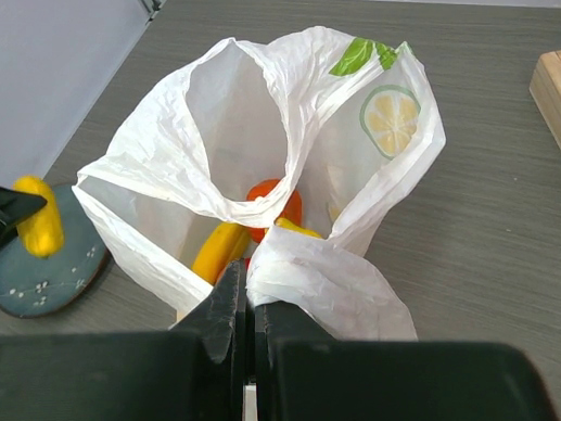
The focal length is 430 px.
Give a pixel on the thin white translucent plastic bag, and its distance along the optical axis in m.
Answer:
[239,106], 0.310 m

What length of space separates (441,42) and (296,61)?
1.373 ft

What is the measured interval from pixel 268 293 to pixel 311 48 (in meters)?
0.20

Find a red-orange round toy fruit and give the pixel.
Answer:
(292,207)

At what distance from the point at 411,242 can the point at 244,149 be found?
0.766 feet

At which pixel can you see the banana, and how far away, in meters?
(41, 226), 0.479 meters

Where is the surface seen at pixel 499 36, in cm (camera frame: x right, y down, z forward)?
(28.7, -22.8, 57.4)

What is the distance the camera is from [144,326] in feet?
1.69

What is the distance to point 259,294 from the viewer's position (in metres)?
0.11

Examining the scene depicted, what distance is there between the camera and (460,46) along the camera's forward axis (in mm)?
583

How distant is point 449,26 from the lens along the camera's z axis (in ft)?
1.98

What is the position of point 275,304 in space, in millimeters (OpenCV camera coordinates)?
(-1, 23, 104)

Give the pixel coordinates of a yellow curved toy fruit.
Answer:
[220, 250]

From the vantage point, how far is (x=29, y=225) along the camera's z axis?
47.6 centimetres

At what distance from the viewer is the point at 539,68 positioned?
0.49 metres

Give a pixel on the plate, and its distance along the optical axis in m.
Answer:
(49, 275), 0.584 m

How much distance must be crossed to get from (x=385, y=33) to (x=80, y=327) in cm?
59.2

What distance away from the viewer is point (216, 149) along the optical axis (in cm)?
30.6

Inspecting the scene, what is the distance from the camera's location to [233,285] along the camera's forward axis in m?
0.12

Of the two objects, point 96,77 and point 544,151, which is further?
point 96,77

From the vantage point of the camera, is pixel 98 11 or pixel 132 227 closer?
pixel 132 227

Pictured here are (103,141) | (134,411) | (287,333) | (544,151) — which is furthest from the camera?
(103,141)
